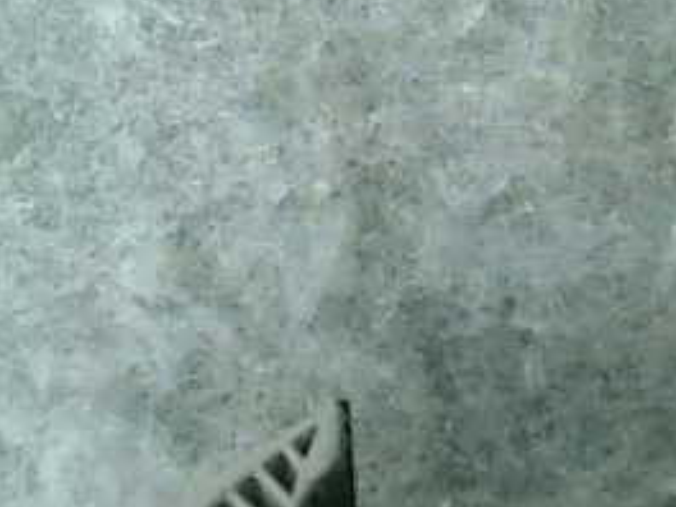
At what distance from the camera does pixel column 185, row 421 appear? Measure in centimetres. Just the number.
15.1
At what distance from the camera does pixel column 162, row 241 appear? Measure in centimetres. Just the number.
15.7
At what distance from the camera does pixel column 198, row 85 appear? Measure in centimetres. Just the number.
16.0
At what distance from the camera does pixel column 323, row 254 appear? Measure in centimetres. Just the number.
15.1
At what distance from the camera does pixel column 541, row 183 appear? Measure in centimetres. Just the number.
14.5
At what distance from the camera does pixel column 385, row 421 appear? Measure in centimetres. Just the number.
14.4
